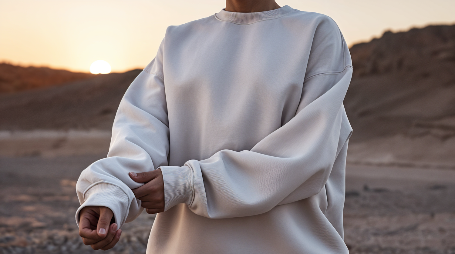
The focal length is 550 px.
closer one (the ribbed sleeve cuff at (x=107, y=201), the ribbed crew neckline at (x=252, y=15)): the ribbed sleeve cuff
distance camera to the surface at (x=157, y=87): 1.61m
the surface at (x=210, y=205) camera depth: 1.36m
